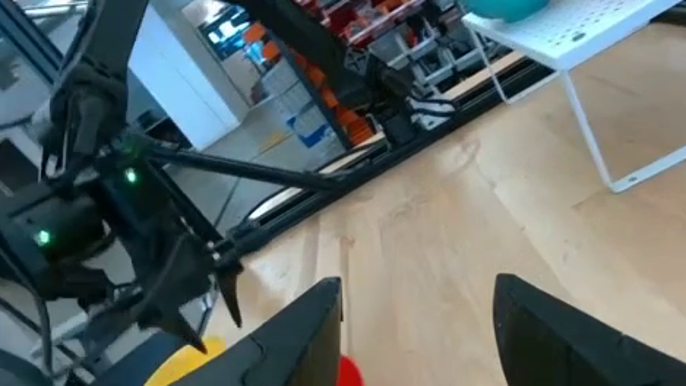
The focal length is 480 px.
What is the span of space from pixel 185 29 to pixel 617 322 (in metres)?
4.662

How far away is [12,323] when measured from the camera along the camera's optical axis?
7.272 ft

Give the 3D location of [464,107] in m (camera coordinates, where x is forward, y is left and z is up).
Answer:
(0.695, -0.179, 0.125)

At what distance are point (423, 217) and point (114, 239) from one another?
0.323m

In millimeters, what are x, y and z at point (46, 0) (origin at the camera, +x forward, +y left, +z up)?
(4143, 2478, 1605)

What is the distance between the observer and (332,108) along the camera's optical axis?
279.0 centimetres

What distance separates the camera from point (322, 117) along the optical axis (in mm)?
2927

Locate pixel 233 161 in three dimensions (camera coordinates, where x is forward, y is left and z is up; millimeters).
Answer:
(728, 164, 47)

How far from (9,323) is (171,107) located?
2.713m

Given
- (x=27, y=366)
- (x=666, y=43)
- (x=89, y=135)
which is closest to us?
(x=89, y=135)

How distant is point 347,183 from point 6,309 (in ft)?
7.406

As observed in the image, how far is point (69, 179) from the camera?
15.27 inches

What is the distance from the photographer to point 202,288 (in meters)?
0.408

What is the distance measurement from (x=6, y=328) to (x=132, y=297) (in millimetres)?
2210

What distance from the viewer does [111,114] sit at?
0.416 metres

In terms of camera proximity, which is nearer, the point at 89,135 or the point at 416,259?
the point at 89,135

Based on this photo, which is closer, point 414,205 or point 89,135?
point 89,135

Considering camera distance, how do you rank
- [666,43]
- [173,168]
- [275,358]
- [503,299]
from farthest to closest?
[173,168] → [666,43] → [503,299] → [275,358]

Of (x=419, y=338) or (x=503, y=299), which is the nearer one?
(x=503, y=299)

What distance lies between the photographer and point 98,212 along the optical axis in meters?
0.403

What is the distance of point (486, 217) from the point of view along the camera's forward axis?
1.572 feet

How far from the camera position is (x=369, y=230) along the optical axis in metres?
0.606

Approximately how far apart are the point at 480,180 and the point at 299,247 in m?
0.281
